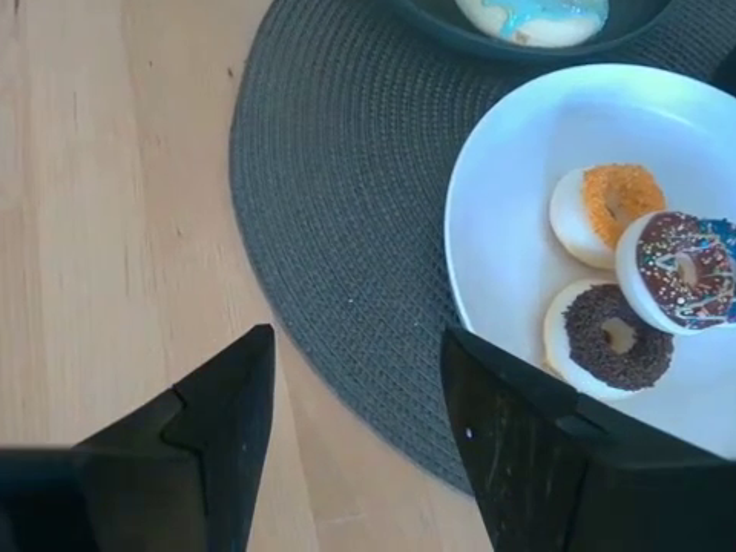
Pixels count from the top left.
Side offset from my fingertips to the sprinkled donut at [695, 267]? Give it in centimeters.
Right: 13.4 centimeters

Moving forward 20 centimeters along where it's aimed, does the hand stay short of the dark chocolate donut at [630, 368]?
No

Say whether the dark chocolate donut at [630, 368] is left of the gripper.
No

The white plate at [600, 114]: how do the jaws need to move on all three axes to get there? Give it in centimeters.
Right: 13.5 centimeters / up: 4.4 centimeters / forward: 17.2 centimeters

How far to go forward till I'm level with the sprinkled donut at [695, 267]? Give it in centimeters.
8.2 centimeters

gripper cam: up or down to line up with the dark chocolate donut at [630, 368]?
Down

